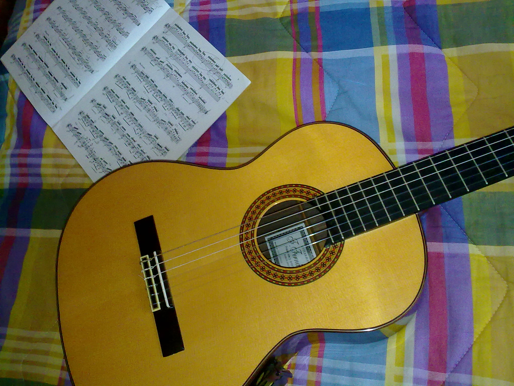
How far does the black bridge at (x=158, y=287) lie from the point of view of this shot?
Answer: 64.3 cm
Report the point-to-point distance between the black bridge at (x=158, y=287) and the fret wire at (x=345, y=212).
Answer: 25.9 cm
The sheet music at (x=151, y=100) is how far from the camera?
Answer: 82.2 cm
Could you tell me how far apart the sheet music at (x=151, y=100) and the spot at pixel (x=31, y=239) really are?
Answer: 29.0 cm
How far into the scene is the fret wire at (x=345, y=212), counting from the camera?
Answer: 65.8 cm
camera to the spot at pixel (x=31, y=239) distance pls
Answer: 79.0 cm
